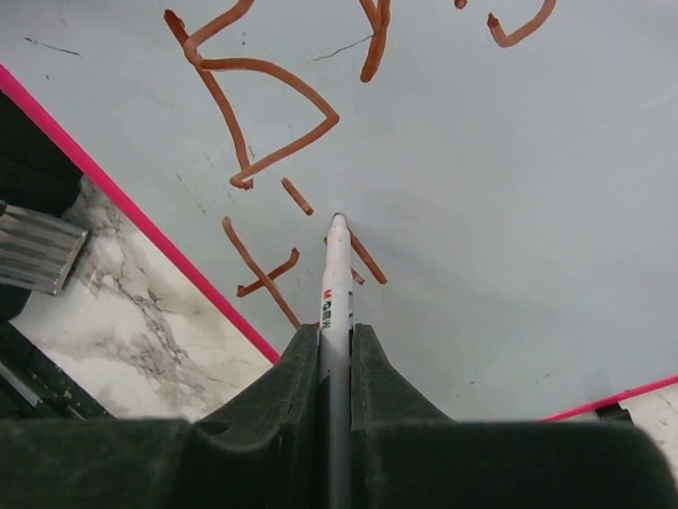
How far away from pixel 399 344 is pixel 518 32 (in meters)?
0.132

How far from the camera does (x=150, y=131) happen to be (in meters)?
0.155

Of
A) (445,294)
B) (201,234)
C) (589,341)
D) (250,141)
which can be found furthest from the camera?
(589,341)

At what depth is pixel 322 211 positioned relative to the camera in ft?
0.572

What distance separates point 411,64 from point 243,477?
13.6 centimetres

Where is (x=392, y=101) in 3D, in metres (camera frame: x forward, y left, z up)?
(0.152, -0.017, 0.047)

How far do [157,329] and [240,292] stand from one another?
0.767 feet

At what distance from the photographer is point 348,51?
5.64 inches

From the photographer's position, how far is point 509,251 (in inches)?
7.44

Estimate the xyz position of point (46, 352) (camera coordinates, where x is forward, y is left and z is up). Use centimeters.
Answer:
(43.8, 26.1, -8.8)

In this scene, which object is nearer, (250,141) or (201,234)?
(250,141)

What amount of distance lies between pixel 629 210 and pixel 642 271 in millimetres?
35

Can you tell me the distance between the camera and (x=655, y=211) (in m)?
0.181

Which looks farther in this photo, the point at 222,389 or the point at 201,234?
the point at 222,389

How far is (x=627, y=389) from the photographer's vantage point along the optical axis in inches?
9.73

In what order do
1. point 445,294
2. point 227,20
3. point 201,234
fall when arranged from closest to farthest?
point 227,20, point 201,234, point 445,294

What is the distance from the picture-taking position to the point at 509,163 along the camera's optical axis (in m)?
0.166

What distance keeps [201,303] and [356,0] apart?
29.6cm

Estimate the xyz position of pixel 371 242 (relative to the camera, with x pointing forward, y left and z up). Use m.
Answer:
(0.183, -0.012, 0.004)

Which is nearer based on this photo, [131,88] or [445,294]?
[131,88]

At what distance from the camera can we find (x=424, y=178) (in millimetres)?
168

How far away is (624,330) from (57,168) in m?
0.447

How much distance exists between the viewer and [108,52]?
0.141 metres
